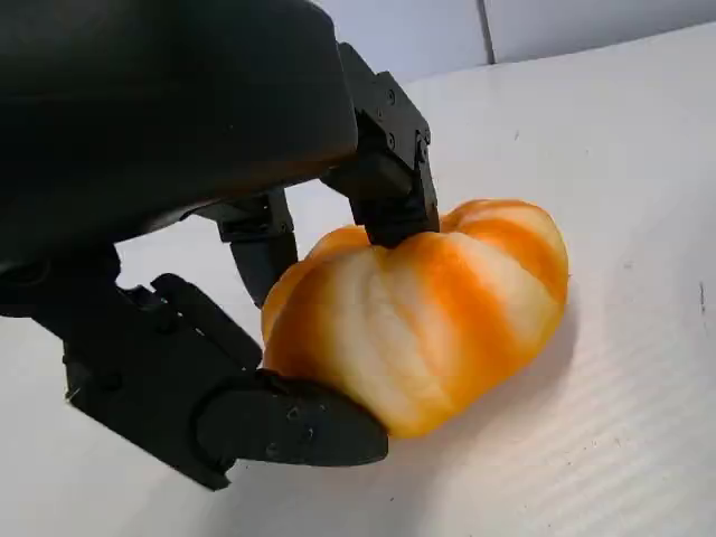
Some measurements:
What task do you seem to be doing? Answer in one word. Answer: Grasping
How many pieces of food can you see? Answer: There is one piece of food in view.
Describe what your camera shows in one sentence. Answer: A black robotic gripper is closed around an orange-and-cream striped item that looks like a bread roll on a white surface.
Of the two, the surface at (591, 75) and the surface at (415, 377), which one is farther back? Answer: the surface at (591, 75)
